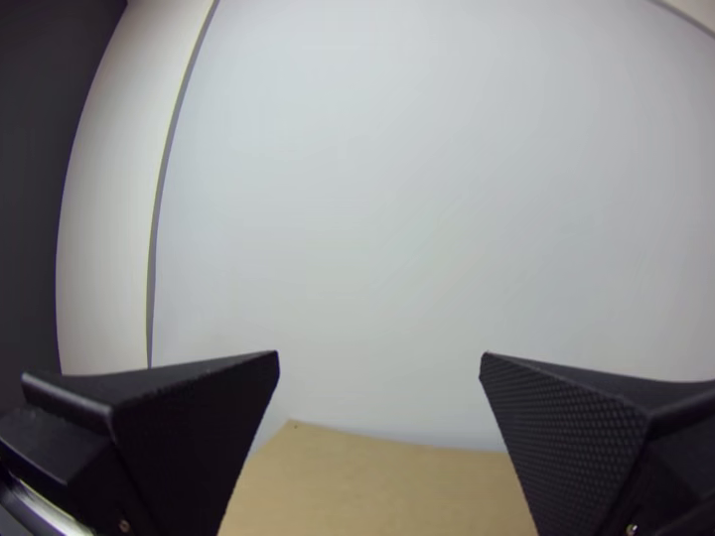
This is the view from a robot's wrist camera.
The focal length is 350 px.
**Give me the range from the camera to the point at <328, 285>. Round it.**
65 centimetres

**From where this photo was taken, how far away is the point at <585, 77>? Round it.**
55 centimetres

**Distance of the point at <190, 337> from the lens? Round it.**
71 centimetres

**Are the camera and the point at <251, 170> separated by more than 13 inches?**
yes

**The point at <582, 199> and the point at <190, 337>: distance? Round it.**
89 centimetres

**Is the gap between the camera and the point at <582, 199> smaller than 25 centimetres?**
no

